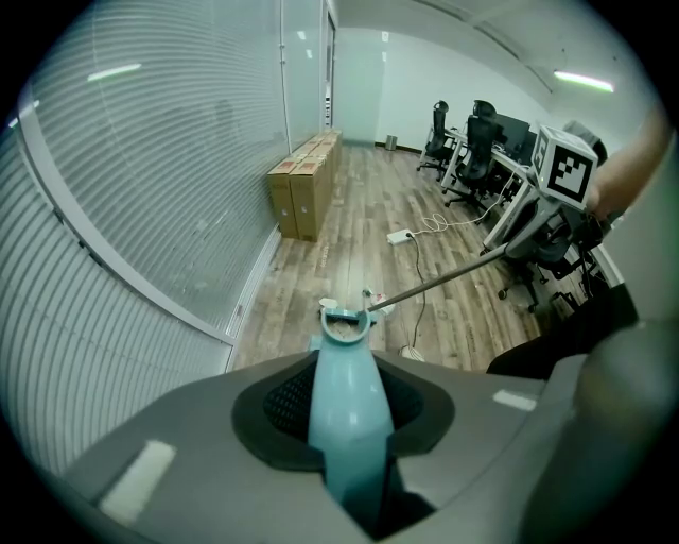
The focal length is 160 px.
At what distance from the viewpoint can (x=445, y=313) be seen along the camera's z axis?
79.5 centimetres

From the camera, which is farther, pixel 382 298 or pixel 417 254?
pixel 417 254

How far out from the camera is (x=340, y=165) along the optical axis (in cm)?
207.6

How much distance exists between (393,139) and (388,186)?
2.162m

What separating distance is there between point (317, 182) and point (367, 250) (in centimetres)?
52.4

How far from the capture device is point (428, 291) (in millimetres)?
879

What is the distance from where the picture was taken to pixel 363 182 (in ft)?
5.668

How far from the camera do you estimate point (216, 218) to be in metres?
0.498

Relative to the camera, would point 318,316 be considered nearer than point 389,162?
Yes

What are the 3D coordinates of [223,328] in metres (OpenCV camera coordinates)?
(-0.503, 0.250, 0.585)

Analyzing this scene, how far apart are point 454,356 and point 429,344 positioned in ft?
0.529

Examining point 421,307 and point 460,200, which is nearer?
point 421,307

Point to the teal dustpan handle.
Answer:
(350,414)

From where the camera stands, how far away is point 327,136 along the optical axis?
147.8cm

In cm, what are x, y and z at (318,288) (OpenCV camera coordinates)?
(-11.1, 9.2, 85.6)

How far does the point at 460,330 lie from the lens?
0.737 meters

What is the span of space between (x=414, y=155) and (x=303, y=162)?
3362 mm

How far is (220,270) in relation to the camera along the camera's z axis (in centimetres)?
55.6
